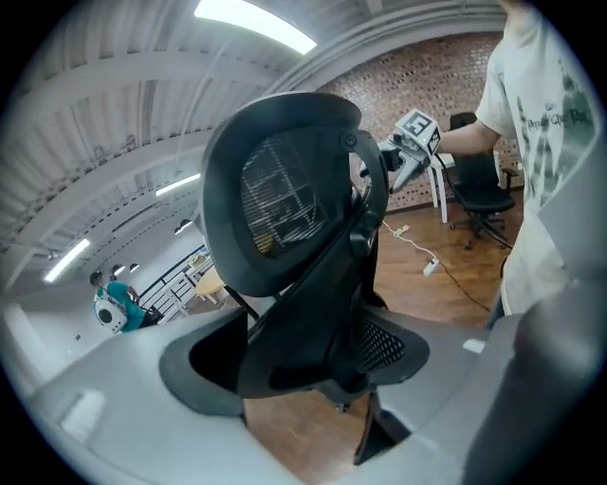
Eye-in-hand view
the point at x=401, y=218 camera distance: 2.064 meters
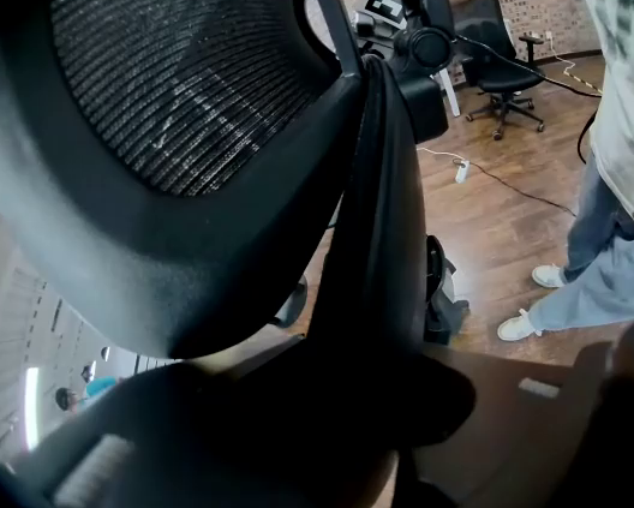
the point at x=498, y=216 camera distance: 0.753 meters
